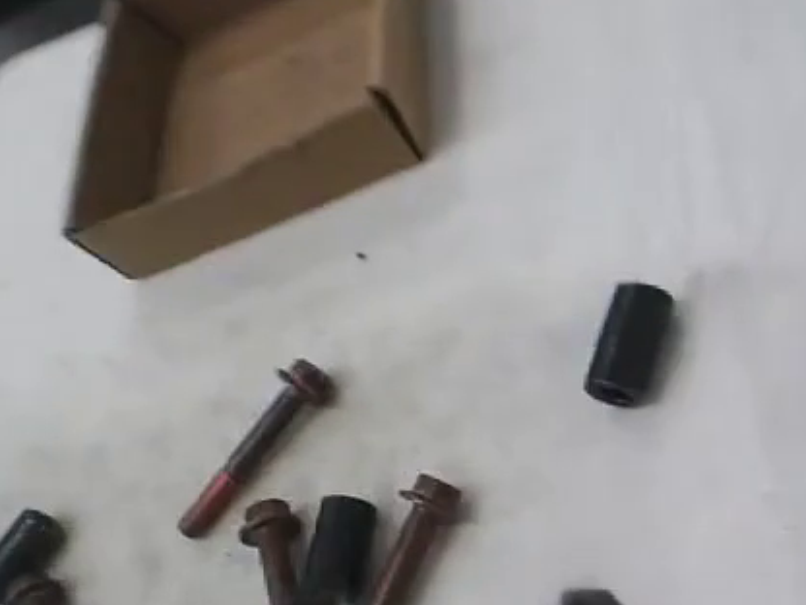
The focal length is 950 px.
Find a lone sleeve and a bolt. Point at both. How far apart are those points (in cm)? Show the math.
Lone sleeve: pixel (626, 342), depth ≈ 27.0 cm
Bolt: pixel (394, 567), depth ≈ 27.9 cm
Gap across the image ≈ 9.4 cm
Depth gap = 27.9 - 27.0 = 0.9 cm
Distance = sqrt(gap across the image^2 + depth gap^2) = sqrt(9.4^2 + 0.9^2) = 9.4 cm
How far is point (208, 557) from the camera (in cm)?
32.7
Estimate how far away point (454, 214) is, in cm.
34.6
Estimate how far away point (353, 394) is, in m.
0.329
